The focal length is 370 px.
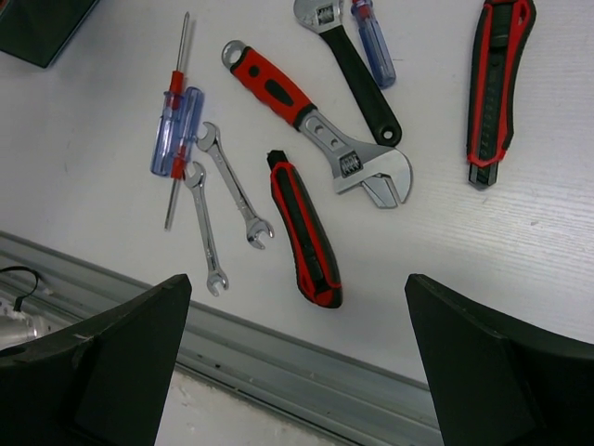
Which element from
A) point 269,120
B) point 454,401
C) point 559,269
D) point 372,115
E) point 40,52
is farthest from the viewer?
point 40,52

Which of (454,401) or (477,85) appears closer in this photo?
(454,401)

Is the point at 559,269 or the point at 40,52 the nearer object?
the point at 559,269

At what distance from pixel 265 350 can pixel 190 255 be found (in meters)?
0.135

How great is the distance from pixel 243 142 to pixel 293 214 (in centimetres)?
10.5

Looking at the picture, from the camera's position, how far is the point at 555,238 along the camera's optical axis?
27.2 cm

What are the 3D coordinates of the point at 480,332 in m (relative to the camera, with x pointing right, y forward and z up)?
(0.044, 0.089, -0.026)

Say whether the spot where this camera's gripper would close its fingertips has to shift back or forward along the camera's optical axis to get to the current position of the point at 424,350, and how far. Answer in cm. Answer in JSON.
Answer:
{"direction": "back", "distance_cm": 1.9}

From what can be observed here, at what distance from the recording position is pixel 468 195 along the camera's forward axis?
29.7 cm

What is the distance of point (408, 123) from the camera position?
319 mm

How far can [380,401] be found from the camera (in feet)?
1.048

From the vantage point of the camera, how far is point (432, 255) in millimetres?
306

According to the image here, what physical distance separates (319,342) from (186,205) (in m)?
0.212

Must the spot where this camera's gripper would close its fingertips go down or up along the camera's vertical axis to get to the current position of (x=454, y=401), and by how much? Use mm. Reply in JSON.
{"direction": "down", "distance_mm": 28}

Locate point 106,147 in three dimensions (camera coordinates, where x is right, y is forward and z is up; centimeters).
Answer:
(-25.5, 47.4, 10.2)

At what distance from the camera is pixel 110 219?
465 millimetres

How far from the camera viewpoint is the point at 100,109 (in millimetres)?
482

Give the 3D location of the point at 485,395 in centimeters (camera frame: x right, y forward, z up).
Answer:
(4.4, 8.7, -4.1)

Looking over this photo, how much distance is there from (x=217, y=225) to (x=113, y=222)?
6.39 inches

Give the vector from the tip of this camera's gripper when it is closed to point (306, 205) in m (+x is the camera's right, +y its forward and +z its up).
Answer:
(0.007, 0.191, 0.042)

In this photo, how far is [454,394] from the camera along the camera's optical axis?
105mm

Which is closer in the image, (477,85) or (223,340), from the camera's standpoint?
(477,85)

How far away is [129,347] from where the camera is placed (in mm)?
98

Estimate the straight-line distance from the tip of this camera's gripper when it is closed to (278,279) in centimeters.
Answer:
21.8

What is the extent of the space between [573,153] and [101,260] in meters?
0.514

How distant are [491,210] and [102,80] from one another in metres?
0.494

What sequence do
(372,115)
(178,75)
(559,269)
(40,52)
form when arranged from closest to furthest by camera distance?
(559,269)
(372,115)
(178,75)
(40,52)
